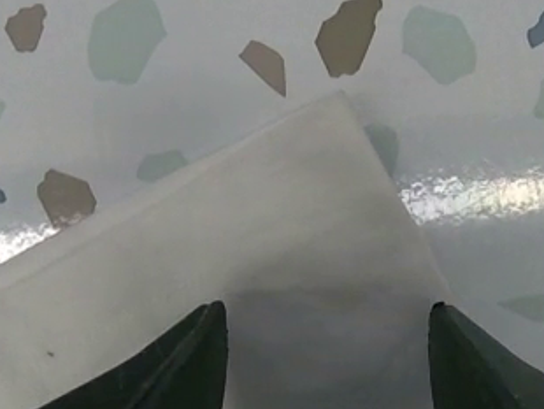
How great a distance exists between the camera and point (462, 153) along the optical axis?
0.152 m

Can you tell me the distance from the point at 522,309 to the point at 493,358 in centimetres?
5.1

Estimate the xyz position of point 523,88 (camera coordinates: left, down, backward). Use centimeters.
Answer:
(-5.6, -2.6, -15.1)

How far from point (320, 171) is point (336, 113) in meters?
0.013

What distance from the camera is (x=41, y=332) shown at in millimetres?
161

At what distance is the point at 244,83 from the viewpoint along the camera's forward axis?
0.156m

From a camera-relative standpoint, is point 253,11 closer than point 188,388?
No

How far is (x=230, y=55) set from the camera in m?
0.156

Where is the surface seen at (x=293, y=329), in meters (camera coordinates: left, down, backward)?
(-0.005, 0.028, -0.156)

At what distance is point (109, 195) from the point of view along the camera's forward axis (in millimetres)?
159

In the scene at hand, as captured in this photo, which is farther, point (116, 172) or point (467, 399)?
point (116, 172)

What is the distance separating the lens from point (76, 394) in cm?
9.6

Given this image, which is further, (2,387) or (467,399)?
(2,387)

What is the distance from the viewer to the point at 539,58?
0.151 m

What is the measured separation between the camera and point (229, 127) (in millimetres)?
156

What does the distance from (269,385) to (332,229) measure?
0.039 metres

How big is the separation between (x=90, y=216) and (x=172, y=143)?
0.082 ft

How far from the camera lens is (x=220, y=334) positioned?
14.0cm

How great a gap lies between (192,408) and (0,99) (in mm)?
88

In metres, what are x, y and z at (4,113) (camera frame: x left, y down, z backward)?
(0.059, -0.020, -0.160)

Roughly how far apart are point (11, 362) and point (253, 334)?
56 mm
